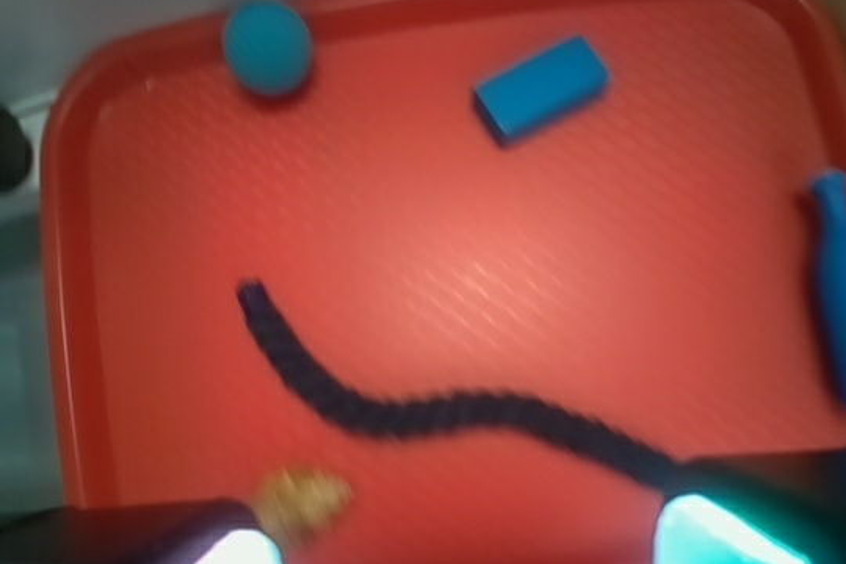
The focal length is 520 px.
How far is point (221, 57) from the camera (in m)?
0.259
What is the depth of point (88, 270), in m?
0.250
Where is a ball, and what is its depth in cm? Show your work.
Location: (267, 38)
Edge pixels: (267, 2), (267, 94)
Size in the image = 94 - 2 = 92 px
True size ≈ 4.4 cm
Depth = focal length × true size / size in the image = 520 × 4.4 / 92 = 24.9 cm
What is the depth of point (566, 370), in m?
0.251
